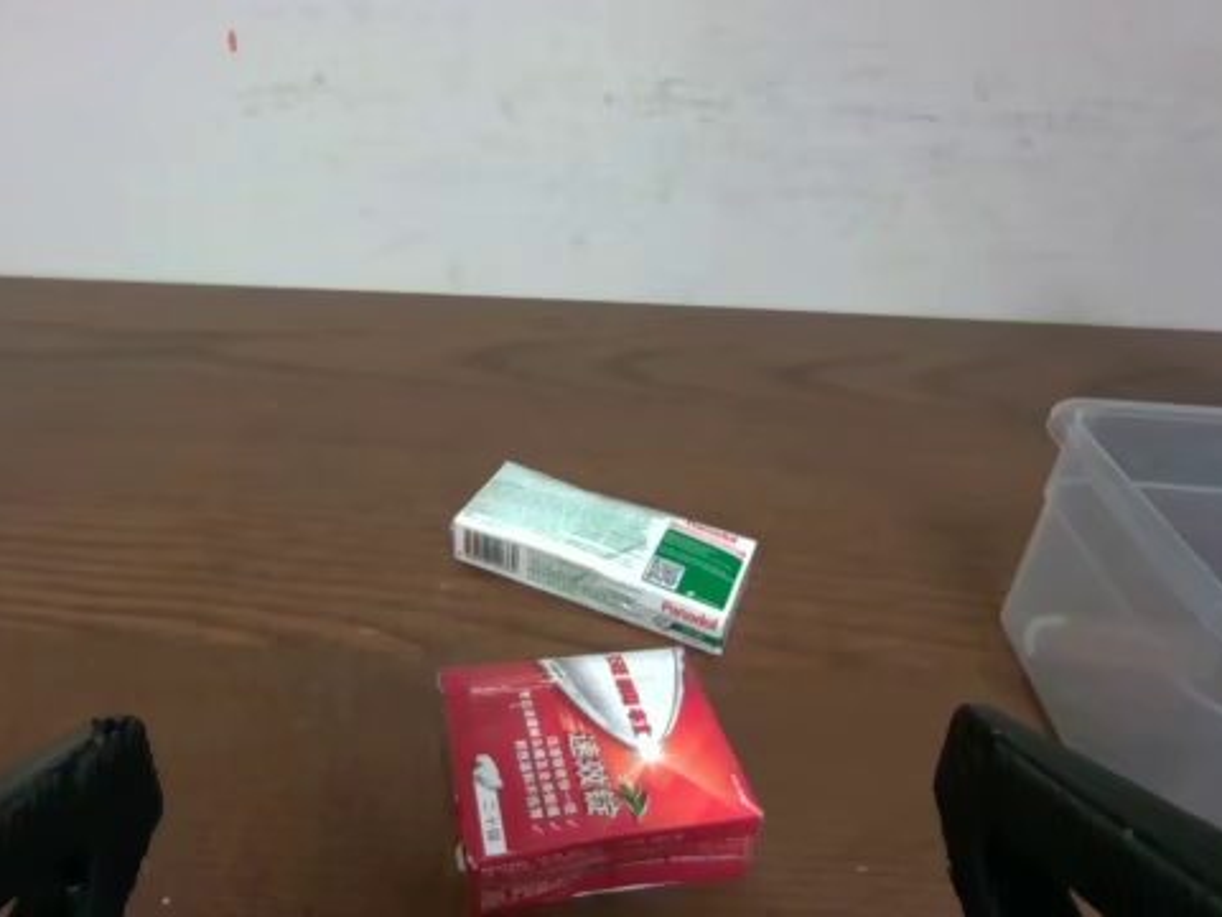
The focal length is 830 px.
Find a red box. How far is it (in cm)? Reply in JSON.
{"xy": [604, 798], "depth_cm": 23.3}
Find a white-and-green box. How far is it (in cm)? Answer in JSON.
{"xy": [627, 559], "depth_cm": 33.2}
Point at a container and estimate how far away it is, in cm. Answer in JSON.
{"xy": [1187, 691], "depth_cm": 23.2}
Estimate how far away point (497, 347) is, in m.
0.546
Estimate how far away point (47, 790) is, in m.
0.077
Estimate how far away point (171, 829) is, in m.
0.258
